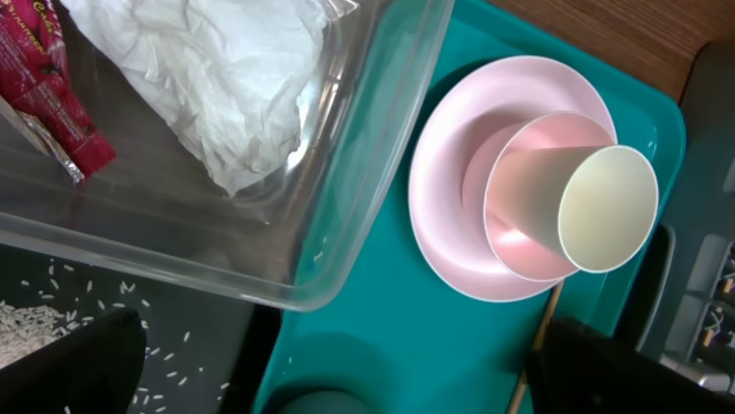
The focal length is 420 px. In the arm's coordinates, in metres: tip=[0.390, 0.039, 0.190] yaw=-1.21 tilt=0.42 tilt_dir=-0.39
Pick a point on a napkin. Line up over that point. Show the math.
Napkin: pixel (211, 55)
Where the gripper would land: (260, 192)
Gap right in the image ≈ -0.027 m
Gap up in the image ≈ 0.082 m
Image right, in the arm's axes = (cos(yaw), sin(yaw)) = (cos(-1.21), sin(-1.21)) = (0.353, -0.936)
Image up, in the arm's axes = (-sin(yaw), cos(yaw)) = (0.936, 0.353)
Move = gap right · image right + gap up · image up = -0.027 · (0.353, -0.936) + 0.082 · (0.936, 0.353) = (0.067, 0.054) m
Goal = tip + move = (0.390, 0.039) + (0.067, 0.054) = (0.457, 0.093) m
Distance to move = √(0.067² + 0.054²) = 0.086 m
Lined up already (within 0.02 m)? 0.086 ≥ 0.02, so no
